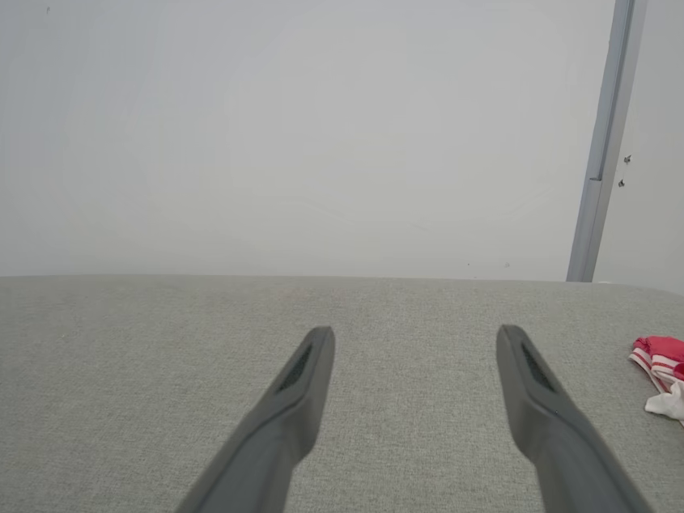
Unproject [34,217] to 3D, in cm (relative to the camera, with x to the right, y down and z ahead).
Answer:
(-52.4, -6.7, 76.0)

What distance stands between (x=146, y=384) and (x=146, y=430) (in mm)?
50

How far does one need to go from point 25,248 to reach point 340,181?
1.924 ft

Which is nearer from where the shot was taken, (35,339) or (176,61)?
(35,339)

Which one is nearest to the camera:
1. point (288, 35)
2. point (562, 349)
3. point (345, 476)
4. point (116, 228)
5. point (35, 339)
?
point (345, 476)

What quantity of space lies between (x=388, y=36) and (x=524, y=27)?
0.19 meters

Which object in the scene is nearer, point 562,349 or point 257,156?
point 562,349

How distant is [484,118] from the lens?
1.903 feet

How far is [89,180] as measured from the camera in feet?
2.35

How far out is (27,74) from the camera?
65.7 cm

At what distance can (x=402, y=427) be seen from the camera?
26.5cm

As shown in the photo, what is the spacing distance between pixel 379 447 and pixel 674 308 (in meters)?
0.38

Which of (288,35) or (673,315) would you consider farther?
(288,35)

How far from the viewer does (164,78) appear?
0.63 m

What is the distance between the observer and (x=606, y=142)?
0.57 m

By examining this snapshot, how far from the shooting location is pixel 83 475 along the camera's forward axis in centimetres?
26.4

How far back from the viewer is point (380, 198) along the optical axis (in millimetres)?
655

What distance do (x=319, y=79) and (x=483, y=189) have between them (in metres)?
0.30

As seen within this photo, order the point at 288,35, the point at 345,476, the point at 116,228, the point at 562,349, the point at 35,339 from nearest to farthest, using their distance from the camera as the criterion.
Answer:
the point at 345,476 < the point at 562,349 < the point at 35,339 < the point at 288,35 < the point at 116,228

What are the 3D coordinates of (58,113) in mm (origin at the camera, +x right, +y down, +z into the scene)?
(-431, -219, 676)

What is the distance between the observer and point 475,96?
1.869 ft

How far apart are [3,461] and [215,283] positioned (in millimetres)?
263

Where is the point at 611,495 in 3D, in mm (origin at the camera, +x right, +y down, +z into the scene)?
(42, 38, 56)
